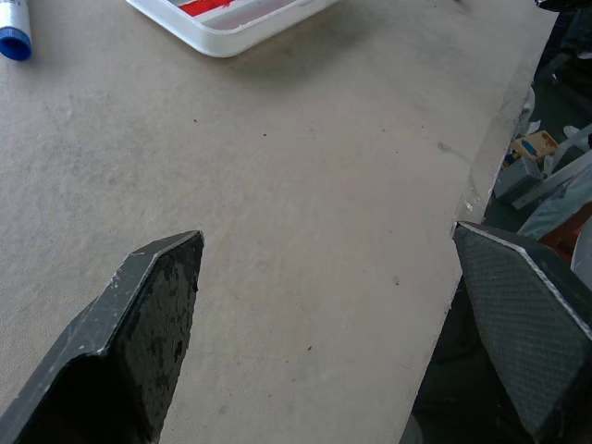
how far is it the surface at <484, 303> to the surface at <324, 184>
Roughly 0.129 m.
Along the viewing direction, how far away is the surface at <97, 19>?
About 0.205 m.
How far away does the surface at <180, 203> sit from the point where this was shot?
0.165 m.
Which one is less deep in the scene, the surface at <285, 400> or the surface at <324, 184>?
It looks like the surface at <285, 400> is nearer.
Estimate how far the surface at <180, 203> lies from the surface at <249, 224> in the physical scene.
It comes to 0.033 m.
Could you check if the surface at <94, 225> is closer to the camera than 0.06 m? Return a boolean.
false
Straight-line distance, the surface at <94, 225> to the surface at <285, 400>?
Close to 0.102 m.
